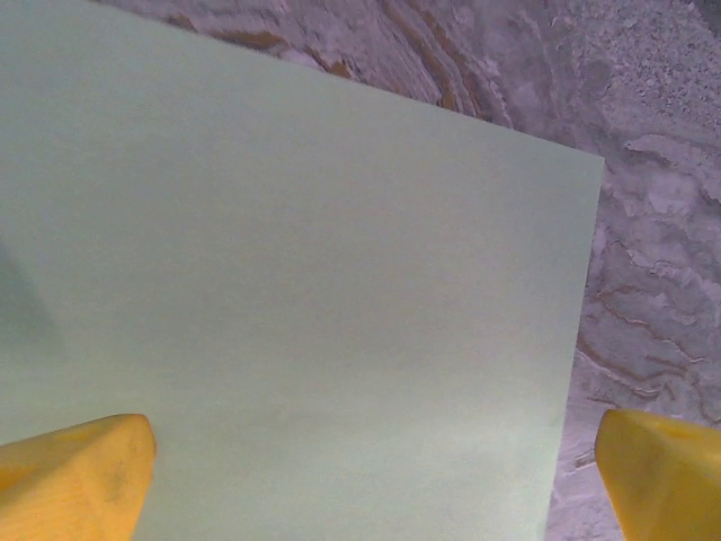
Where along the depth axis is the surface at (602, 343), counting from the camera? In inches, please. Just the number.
5.8
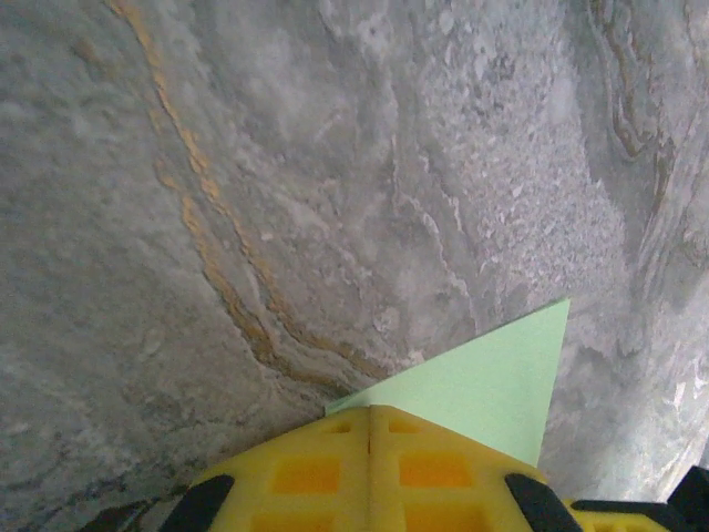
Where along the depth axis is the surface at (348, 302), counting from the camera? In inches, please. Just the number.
3.2
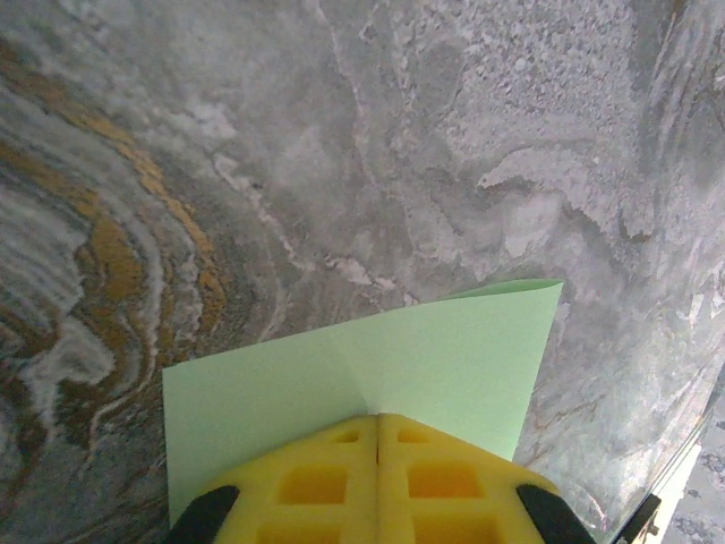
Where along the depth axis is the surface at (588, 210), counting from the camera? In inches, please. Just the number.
5.0
